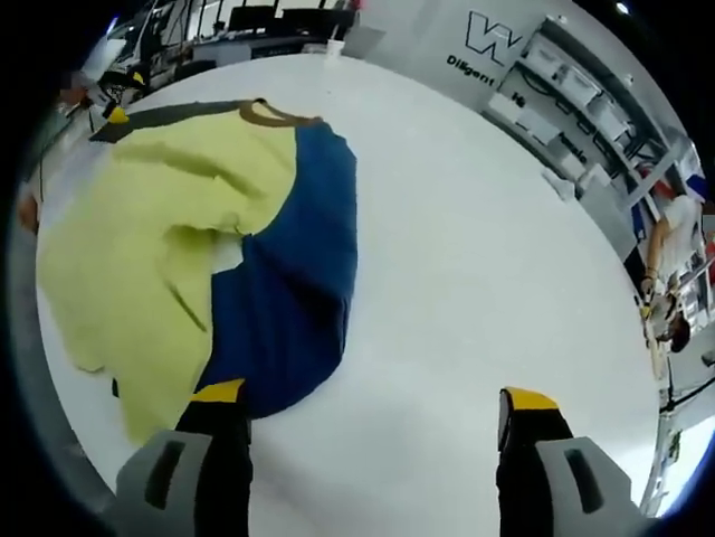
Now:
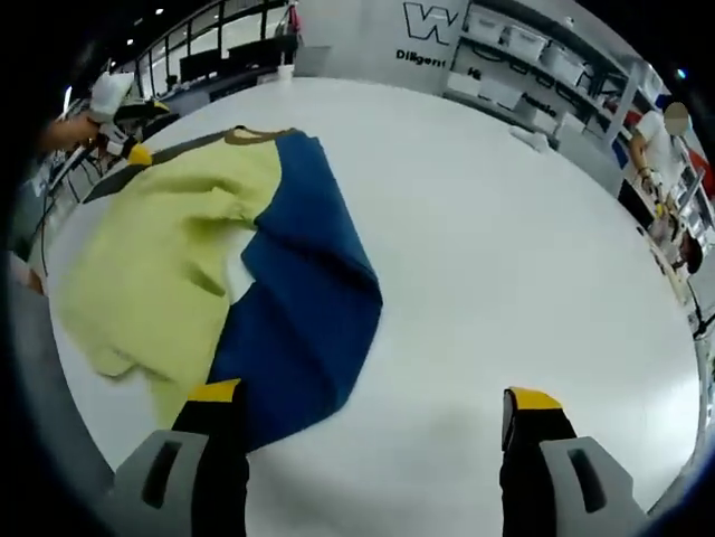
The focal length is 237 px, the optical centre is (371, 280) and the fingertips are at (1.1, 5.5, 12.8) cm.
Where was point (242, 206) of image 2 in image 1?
[239, 218]
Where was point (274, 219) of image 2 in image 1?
[275, 242]
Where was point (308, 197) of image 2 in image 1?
[320, 220]
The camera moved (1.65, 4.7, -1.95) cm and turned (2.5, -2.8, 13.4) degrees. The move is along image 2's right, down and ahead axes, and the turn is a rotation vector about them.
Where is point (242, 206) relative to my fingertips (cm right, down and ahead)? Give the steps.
In image 1: (239, 218)
Lens distortion: too large to triangulate
Estimated depth ~ 18.9 cm
Right of the camera ~ -11.9 cm
Down from the camera ~ -6.8 cm
Offset = (right, down, depth) - fingertips = (-11.9, -6.8, 18.9) - (1.1, 5.5, 12.8) = (-13.0, -12.3, 6.1) cm
Between the fingers? no
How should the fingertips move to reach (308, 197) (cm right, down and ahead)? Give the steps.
In image 1: (320, 220)
Lens distortion: too large to triangulate
Estimated depth ~ 19.8 cm
Right of the camera ~ -5.6 cm
Down from the camera ~ -7.4 cm
Offset = (right, down, depth) - fingertips = (-5.6, -7.4, 19.8) - (1.1, 5.5, 12.8) = (-6.7, -12.9, 7.0) cm
Between the fingers? no
